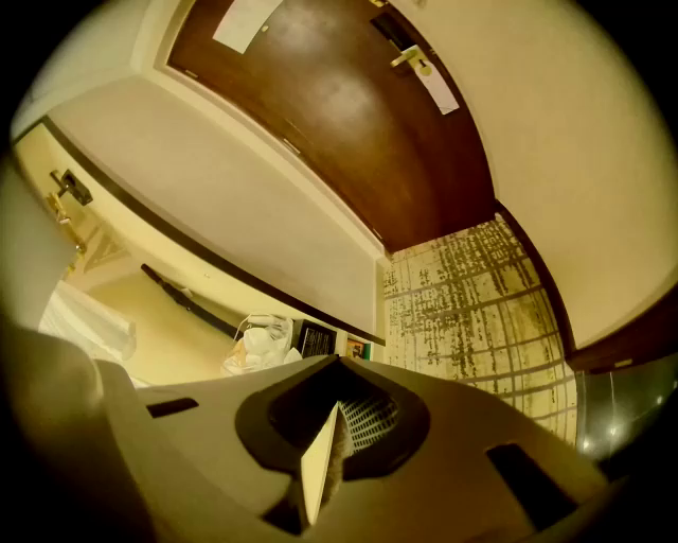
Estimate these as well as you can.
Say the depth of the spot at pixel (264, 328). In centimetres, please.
approx. 62.3 cm
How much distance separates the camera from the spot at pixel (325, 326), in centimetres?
approx. 67.1 cm
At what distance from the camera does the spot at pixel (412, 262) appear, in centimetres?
approx. 96.5 cm
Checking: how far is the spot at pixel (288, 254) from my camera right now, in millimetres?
approx. 610 mm
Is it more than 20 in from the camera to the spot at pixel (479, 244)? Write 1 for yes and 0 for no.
1
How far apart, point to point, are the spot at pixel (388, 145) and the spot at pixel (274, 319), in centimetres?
approx. 93.7 cm
